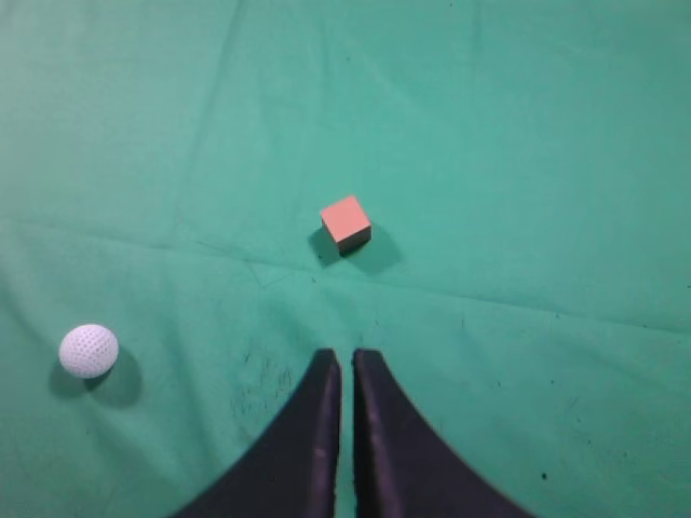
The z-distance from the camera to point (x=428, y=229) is 17.3 in.
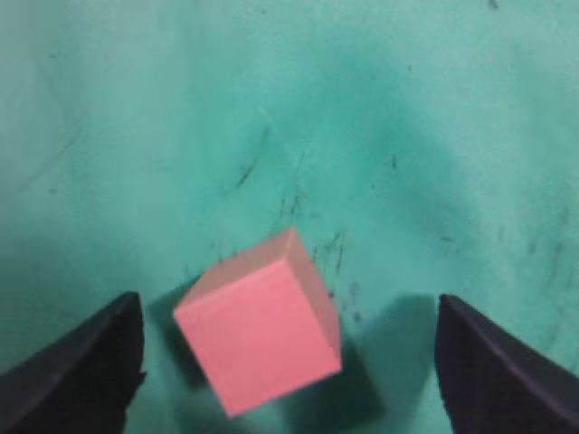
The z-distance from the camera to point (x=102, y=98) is 5.4 in.
